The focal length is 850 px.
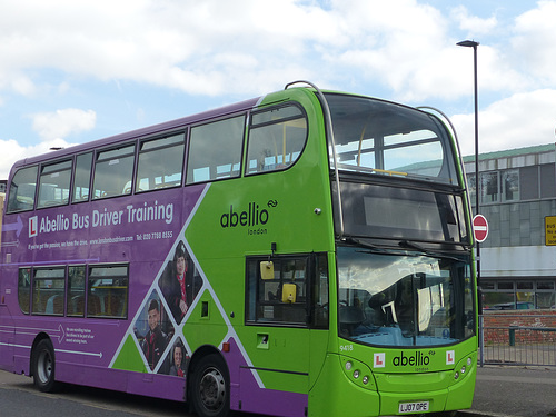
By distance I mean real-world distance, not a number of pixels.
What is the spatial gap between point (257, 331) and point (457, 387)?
2625 mm

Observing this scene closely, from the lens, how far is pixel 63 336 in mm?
14993

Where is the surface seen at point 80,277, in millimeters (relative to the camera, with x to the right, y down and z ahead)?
(-3393, 1186, 14660)

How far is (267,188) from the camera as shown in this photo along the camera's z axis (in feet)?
35.3

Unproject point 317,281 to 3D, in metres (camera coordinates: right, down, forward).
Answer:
(0.46, 0.85, 9.81)

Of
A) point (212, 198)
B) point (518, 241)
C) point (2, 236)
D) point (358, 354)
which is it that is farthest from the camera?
point (518, 241)

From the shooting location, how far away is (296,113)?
10.5 m

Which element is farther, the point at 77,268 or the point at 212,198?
the point at 77,268

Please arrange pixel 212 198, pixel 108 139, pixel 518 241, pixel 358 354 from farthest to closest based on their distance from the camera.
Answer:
pixel 518 241, pixel 108 139, pixel 212 198, pixel 358 354

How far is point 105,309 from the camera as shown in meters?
14.0

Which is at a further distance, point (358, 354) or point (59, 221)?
point (59, 221)

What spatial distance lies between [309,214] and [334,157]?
28.7 inches

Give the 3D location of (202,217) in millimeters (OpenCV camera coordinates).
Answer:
(-1051, 125, 11902)

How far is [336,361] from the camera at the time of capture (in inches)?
377

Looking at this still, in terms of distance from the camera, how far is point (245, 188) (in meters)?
11.1

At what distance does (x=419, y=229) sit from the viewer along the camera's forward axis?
1058 cm

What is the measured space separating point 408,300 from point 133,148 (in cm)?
561

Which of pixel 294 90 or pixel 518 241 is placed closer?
pixel 294 90

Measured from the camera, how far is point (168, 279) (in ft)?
41.1

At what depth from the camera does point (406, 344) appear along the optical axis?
10138mm

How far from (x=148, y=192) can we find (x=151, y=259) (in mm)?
1043

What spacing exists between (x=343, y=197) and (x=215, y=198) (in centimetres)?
237

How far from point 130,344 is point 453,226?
5.46 m
